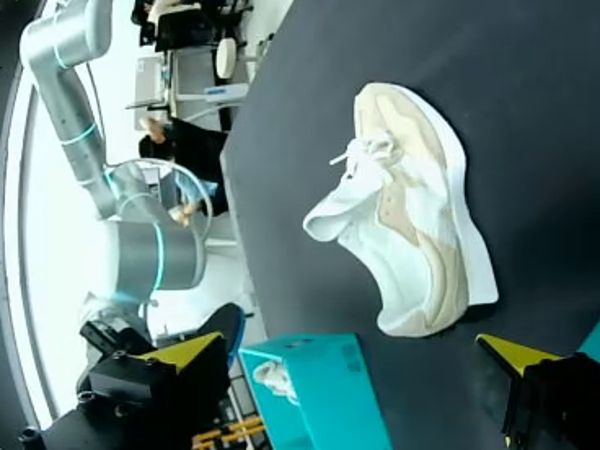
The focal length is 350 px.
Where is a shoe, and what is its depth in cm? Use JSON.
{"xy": [411, 219], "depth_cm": 30.4}
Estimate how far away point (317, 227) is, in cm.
31.7
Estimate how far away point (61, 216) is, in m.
2.450
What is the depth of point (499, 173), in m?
0.316
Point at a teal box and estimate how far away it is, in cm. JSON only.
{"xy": [322, 431], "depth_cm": 48.0}
